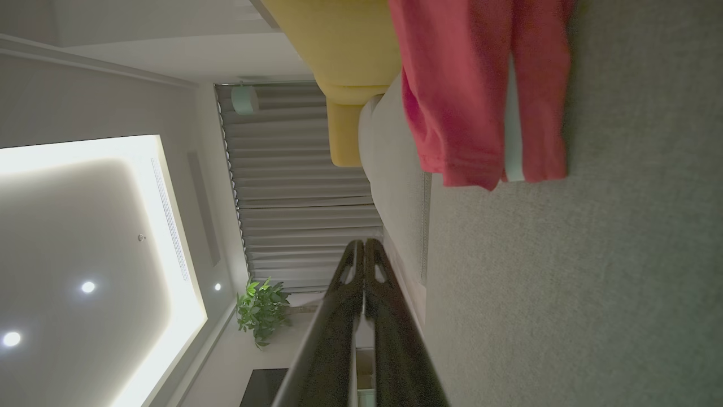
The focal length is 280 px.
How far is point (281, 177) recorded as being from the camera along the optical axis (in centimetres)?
360.0

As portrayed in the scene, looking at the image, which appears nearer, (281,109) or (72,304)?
(72,304)

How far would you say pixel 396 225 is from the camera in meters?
0.766

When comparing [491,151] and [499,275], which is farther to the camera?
[499,275]

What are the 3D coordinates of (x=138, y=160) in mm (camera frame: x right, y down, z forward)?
(-2063, -608, 2510)

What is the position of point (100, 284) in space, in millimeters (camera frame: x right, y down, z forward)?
(-2120, 468, 2186)

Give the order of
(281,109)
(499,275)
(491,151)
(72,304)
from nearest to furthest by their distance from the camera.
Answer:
(491,151) < (499,275) < (72,304) < (281,109)

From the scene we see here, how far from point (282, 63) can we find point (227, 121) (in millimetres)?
1500

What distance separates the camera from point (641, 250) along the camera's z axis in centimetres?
10.6

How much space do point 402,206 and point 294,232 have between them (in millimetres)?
3357

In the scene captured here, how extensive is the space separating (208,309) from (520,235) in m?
4.046

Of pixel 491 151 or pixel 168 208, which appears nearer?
pixel 491 151

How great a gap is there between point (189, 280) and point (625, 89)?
12.156 ft

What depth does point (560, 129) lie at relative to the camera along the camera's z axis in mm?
134

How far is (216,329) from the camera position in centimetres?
354.2

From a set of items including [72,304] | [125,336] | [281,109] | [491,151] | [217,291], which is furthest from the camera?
[217,291]

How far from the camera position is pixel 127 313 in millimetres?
2436

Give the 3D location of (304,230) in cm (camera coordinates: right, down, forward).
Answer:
(-80.5, 6.4, 386.3)

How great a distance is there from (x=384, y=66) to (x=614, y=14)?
92.3cm

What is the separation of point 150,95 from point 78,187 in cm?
108.7

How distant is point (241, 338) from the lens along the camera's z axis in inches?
133.33

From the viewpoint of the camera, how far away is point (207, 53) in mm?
1869

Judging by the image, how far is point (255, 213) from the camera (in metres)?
3.757
